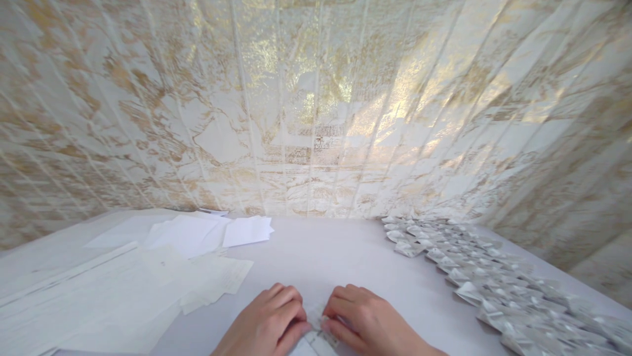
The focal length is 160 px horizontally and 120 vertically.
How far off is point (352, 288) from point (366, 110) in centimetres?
41.5

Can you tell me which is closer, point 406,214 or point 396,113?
point 396,113

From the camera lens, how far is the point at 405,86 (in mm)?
278

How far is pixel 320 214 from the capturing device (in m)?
0.503

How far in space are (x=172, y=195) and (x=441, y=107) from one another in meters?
0.720

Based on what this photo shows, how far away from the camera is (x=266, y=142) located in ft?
1.106

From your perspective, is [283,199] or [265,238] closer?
[265,238]

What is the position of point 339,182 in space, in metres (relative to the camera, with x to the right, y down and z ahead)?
(0.064, 0.006, 0.414)

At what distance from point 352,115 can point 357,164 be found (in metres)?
0.142

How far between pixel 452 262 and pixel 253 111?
618 millimetres

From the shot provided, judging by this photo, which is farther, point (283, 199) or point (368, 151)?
point (283, 199)

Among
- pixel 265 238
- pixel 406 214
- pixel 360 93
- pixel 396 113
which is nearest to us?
pixel 360 93

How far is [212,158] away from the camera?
0.364 metres

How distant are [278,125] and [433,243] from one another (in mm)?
552

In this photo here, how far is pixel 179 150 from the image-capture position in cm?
35.4

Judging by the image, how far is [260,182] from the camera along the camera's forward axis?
0.404m

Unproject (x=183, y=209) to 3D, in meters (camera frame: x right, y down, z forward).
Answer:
(-0.409, 0.119, 0.482)

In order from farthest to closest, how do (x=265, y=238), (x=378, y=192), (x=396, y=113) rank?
(x=378, y=192) > (x=265, y=238) > (x=396, y=113)

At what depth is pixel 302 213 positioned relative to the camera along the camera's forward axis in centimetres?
49.7

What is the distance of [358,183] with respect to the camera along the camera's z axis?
1.382ft

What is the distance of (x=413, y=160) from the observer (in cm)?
38.7

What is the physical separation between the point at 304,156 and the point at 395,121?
0.212 metres

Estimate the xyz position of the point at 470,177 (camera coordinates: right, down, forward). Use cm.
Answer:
(44.2, -1.0, 44.3)
